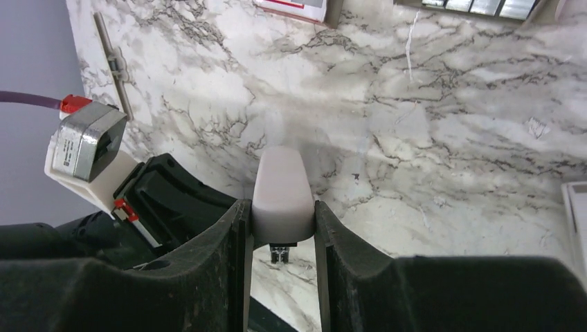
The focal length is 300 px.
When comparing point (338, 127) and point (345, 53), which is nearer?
point (345, 53)

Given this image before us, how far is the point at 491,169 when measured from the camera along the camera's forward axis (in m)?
0.18

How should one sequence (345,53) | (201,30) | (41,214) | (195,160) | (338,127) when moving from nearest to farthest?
(345,53)
(338,127)
(201,30)
(195,160)
(41,214)

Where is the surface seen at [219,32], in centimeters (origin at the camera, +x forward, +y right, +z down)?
(27.9, -7.0, -12.7)

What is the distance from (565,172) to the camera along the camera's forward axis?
15.7cm

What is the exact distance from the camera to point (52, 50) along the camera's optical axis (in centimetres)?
49.9

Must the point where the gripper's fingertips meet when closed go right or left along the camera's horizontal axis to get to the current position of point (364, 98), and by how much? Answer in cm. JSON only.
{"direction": "right", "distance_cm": 5.4}

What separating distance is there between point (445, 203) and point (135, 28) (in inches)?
15.30

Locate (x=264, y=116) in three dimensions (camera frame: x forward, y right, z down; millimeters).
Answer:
(275, -28, -47)

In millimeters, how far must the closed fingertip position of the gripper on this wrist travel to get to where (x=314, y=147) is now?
110

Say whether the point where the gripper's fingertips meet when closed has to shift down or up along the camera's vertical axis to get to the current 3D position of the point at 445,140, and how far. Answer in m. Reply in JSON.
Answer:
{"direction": "up", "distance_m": 0.036}

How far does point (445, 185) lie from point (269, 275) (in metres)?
0.22

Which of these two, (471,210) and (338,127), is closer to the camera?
(471,210)

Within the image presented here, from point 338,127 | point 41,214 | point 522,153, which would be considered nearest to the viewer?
point 522,153

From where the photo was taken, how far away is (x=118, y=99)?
0.42 meters

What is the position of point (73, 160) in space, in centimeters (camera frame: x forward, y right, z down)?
(18.9, -14.1, -0.5)

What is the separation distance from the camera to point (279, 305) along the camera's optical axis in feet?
1.14

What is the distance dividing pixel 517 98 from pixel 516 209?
0.07 meters

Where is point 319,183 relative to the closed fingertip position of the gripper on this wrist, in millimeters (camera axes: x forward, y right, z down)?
(110, 26, -5)

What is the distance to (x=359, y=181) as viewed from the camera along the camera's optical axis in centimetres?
23.4

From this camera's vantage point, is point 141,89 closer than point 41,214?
Yes

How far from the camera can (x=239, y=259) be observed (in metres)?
0.11

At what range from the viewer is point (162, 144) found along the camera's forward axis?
1.313ft

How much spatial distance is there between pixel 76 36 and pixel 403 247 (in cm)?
56.0

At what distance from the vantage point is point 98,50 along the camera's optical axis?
0.44m

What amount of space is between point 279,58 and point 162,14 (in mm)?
169

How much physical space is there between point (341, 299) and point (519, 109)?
157 mm
